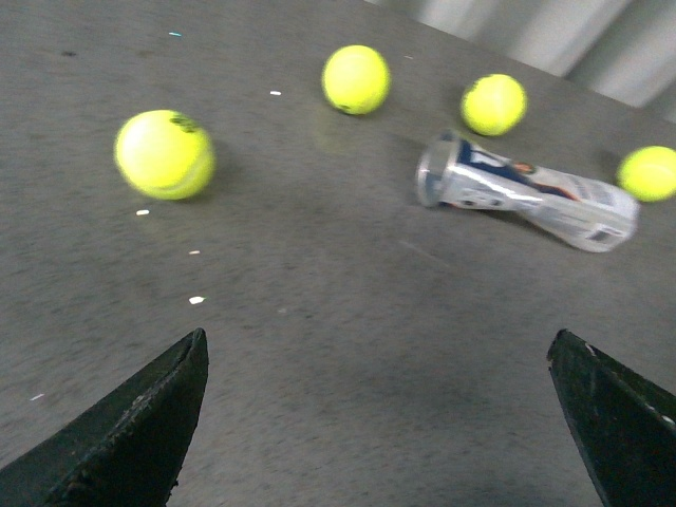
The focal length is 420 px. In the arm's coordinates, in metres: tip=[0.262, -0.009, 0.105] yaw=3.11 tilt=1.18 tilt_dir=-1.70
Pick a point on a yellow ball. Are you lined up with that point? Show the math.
Yellow ball: at (165, 158)
Spot straight below the gripper: (266, 485)
Gap right in the picture ≈ -0.100 m
Gap up in the picture ≈ 0.183 m
Picture right, in the arm's axes = (cos(yaw), sin(yaw)) = (cos(3.11), sin(3.11)) = (-1.000, 0.032)
Picture up, in the arm's axes = (-sin(yaw), cos(yaw)) = (-0.032, -1.000)
Move = gap right · picture right + gap up · picture up = -0.100 · (-1.000, 0.032) + 0.183 · (-0.032, -1.000) = (0.094, -0.186) m
New position = tip + move = (0.262, -0.009) + (0.094, -0.186) = (0.356, -0.195) m
Distance to move = √(0.094² + (-0.186)²) = 0.208 m
Lined up (within 0.02 m)? 0.208 ≥ 0.02, so no
